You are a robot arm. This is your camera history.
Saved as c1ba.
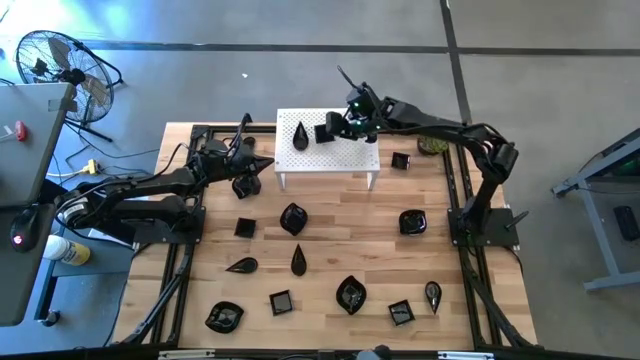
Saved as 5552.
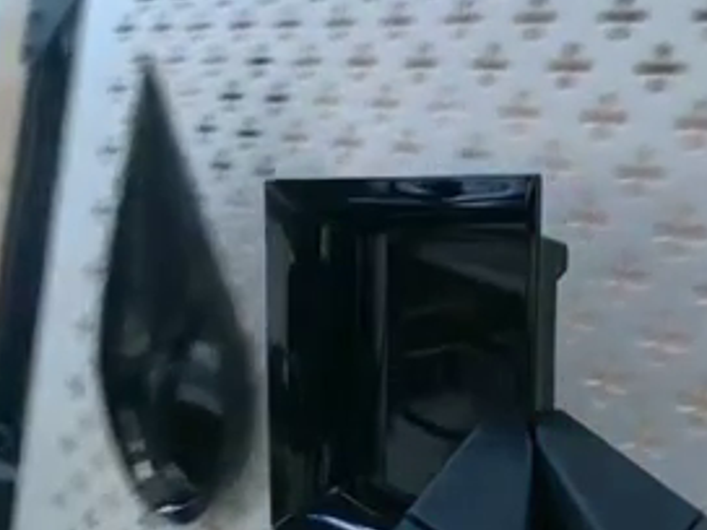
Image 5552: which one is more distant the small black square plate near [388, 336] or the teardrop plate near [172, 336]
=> Looks like the teardrop plate.
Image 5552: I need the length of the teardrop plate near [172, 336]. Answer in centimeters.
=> Estimated 8.7 centimeters.
